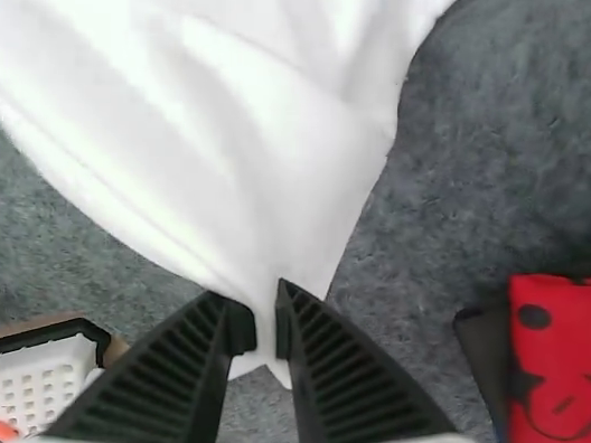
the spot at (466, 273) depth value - 21 centimetres
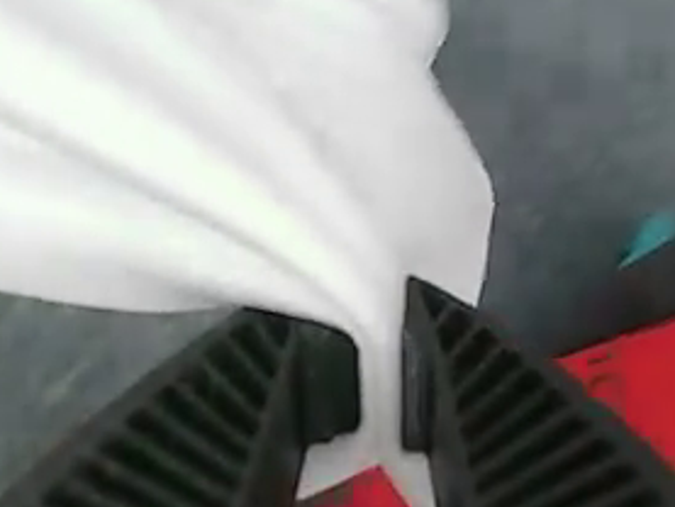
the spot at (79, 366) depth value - 33 centimetres
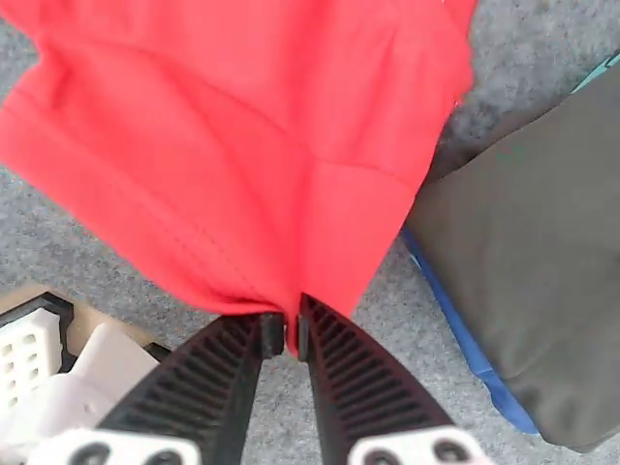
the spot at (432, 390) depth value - 27 centimetres
